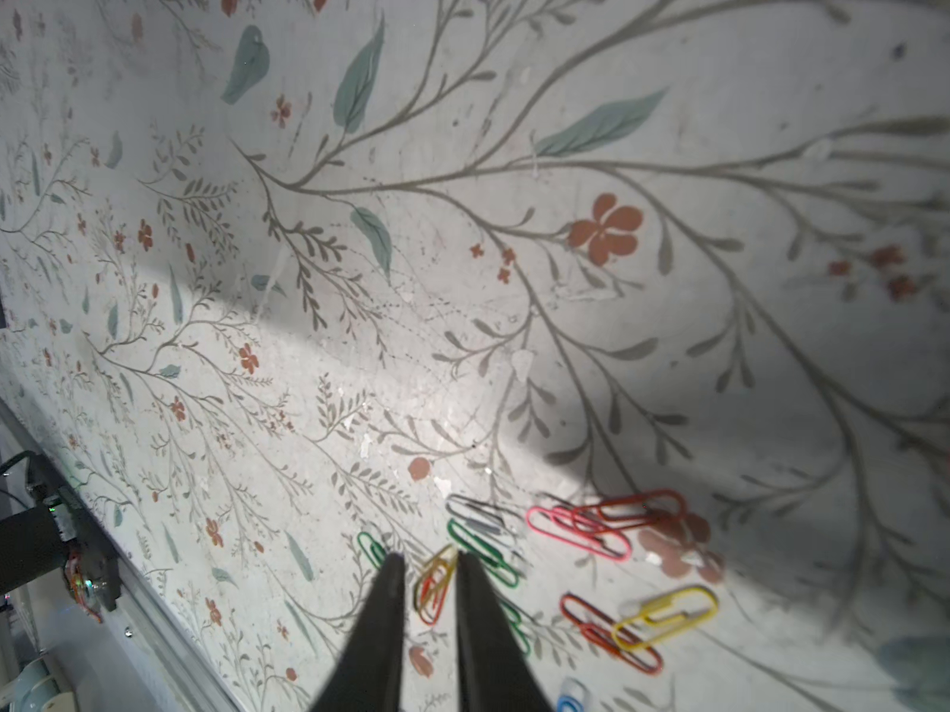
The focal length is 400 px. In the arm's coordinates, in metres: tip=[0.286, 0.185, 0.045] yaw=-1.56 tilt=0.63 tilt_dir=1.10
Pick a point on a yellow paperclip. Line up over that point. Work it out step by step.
Yellow paperclip: pixel (679, 621)
Spot straight below the gripper: (501, 502)
Gap right in the image: about 0.050 m
Gap up in the image: about -0.016 m
Image right, in the arm's axes = (cos(yaw), sin(yaw)) = (cos(-1.56), sin(-1.56)) = (0.011, -1.000)
Image up, in the arm's axes = (-sin(yaw), cos(yaw)) = (1.000, 0.011)
Move = gap right * image right + gap up * image up = 0.050 * (0.011, -1.000) + (-0.016) * (1.000, 0.011) = (-0.015, -0.050) m
Goal = tip + move = (0.286, 0.185) + (-0.015, -0.050) = (0.271, 0.135) m
Distance to move = sqrt((-0.015)^2 + (-0.050)^2) = 0.052 m
Lined up already (within 0.02 m)? 0.052 >= 0.02, so no
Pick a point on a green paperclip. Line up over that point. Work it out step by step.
Green paperclip: pixel (509, 577)
Spot straight below the gripper: (501, 502)
Gap right in the image: about 0.004 m
Gap up in the image: about -0.024 m
Image right, in the arm's axes = (cos(yaw), sin(yaw)) = (cos(-1.56), sin(-1.56)) = (0.011, -1.000)
Image up, in the arm's axes = (-sin(yaw), cos(yaw)) = (1.000, 0.011)
Move = gap right * image right + gap up * image up = 0.004 * (0.011, -1.000) + (-0.024) * (1.000, 0.011) = (-0.024, -0.004) m
Goal = tip + move = (0.286, 0.185) + (-0.024, -0.004) = (0.262, 0.181) m
Distance to move = sqrt((-0.024)^2 + (-0.004)^2) = 0.024 m
Lined up already (within 0.02 m)? 0.024 >= 0.02, so no
